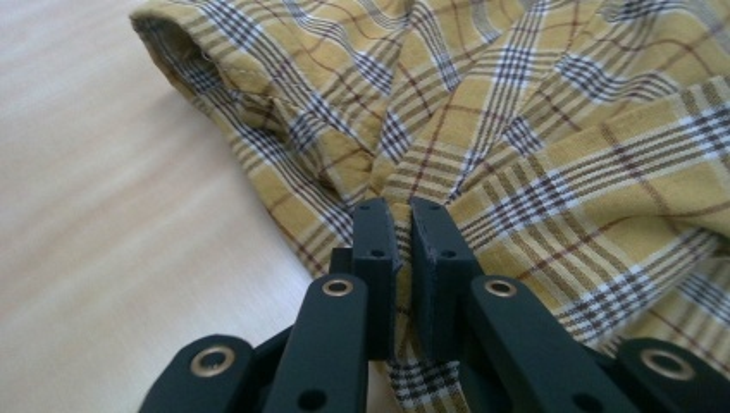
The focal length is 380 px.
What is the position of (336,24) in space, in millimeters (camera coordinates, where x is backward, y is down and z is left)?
(-165, -81, 13)

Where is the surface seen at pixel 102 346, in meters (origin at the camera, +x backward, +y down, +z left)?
(-0.113, 0.043, 0.080)

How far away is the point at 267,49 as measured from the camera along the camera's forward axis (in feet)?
0.464

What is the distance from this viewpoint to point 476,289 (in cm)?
6.9

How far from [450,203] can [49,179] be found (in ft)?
0.497

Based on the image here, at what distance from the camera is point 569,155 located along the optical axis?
0.105 m

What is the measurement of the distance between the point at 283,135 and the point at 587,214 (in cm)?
9.7

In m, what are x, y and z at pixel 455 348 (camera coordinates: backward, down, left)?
(-0.078, 0.030, -0.019)

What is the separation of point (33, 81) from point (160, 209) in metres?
0.104

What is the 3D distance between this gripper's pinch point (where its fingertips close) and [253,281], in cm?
4.9

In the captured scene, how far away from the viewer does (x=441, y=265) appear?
2.96 inches

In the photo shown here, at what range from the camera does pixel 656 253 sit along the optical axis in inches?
3.68

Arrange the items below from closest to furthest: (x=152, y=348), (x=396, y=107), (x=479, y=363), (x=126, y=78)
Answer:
1. (x=479, y=363)
2. (x=152, y=348)
3. (x=396, y=107)
4. (x=126, y=78)

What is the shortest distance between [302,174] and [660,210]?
0.100 metres

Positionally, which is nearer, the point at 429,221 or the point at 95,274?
the point at 429,221

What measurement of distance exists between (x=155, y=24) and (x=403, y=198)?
0.120m

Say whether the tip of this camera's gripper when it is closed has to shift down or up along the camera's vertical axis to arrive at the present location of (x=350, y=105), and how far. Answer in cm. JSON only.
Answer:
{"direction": "up", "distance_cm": 4.4}

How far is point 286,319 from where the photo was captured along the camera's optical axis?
114mm

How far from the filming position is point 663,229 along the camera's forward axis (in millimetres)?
95

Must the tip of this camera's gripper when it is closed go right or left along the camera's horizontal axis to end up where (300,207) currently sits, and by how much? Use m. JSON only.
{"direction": "left", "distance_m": 0.029}

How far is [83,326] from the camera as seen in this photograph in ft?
0.382

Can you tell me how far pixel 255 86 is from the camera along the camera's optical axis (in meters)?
0.132

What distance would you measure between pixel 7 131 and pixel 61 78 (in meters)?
0.032

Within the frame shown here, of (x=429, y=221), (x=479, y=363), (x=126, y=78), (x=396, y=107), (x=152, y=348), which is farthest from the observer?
(x=126, y=78)

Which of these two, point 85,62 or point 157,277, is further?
point 85,62

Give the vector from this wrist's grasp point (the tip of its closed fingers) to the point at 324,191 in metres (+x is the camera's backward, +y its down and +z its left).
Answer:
(-0.005, -0.012, 0.022)

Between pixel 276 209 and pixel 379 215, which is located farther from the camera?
pixel 276 209
